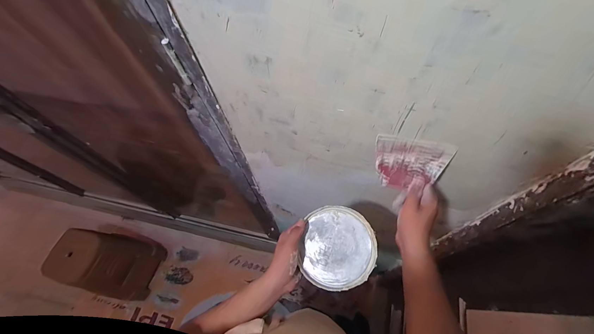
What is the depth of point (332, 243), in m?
0.491
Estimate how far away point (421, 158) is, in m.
0.466
